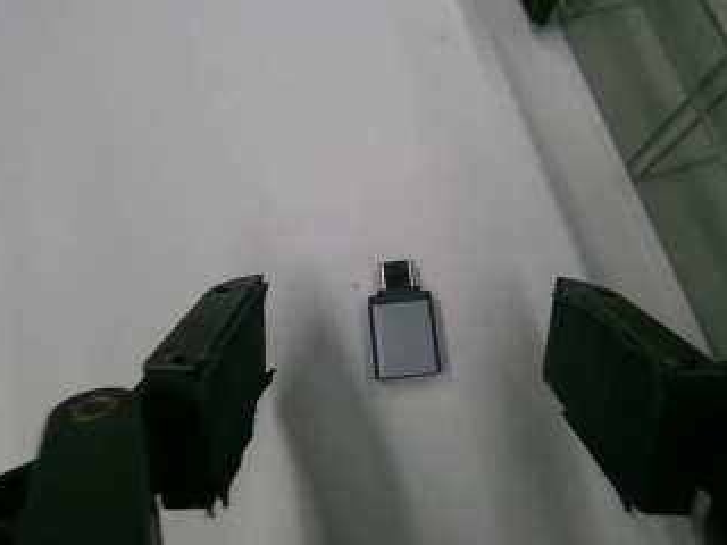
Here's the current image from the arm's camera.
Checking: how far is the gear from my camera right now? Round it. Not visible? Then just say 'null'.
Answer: null
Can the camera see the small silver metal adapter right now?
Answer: Yep.
